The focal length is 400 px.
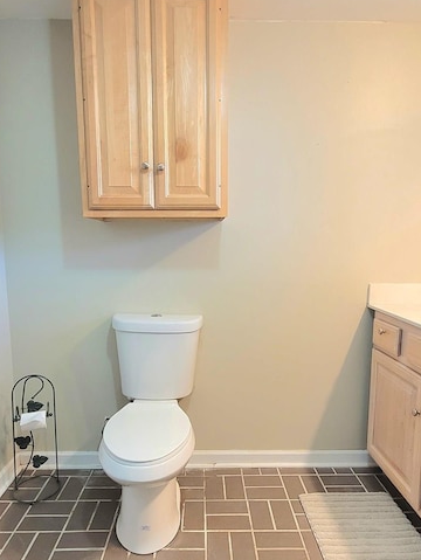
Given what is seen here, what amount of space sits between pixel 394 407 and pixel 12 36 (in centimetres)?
243

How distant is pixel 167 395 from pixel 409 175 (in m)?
1.60

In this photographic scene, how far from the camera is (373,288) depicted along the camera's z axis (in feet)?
6.60

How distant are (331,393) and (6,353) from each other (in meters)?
1.68

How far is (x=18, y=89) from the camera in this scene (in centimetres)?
193

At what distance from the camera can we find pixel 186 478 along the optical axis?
6.55 ft

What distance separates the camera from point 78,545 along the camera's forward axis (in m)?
1.54

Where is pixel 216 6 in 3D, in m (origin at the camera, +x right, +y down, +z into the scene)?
(0.03, -1.08, 1.64)

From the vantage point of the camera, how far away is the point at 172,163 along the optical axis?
1.71 meters

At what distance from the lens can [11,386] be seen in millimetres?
2022

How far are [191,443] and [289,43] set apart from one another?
185 cm

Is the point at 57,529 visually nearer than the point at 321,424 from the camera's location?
Yes

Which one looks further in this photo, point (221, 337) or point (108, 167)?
point (221, 337)

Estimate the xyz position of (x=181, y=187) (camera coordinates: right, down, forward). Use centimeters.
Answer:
(-12, -39, 172)

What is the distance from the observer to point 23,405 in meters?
2.05

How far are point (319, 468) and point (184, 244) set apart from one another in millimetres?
1388

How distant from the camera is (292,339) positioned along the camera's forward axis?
2047mm

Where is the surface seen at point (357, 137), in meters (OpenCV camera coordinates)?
(0.71, -0.68, 1.96)

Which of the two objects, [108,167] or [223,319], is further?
[223,319]

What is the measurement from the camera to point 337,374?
2.06m

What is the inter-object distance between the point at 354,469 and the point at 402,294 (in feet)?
3.18
